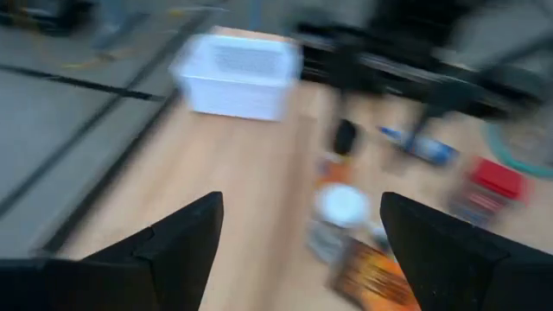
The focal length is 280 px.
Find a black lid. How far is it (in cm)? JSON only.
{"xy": [346, 130], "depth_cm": 34.9}
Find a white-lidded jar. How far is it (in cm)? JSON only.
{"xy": [342, 206], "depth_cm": 28.3}
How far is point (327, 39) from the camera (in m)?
0.208
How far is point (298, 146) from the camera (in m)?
0.484
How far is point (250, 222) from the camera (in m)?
0.384
